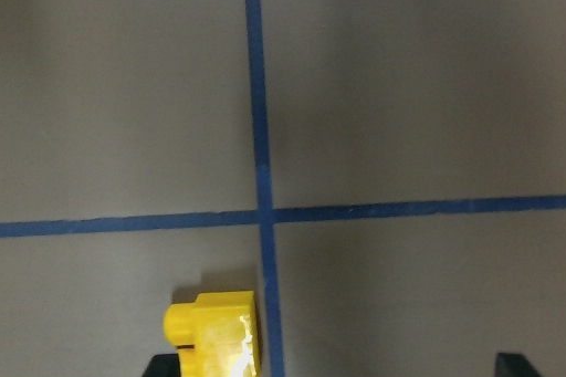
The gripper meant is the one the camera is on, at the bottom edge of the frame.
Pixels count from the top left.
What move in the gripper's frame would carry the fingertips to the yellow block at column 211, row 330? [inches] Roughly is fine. The gripper should go 3 inches left, 2 inches down and 6 inches forward.
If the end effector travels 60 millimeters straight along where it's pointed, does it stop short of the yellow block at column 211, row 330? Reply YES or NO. YES
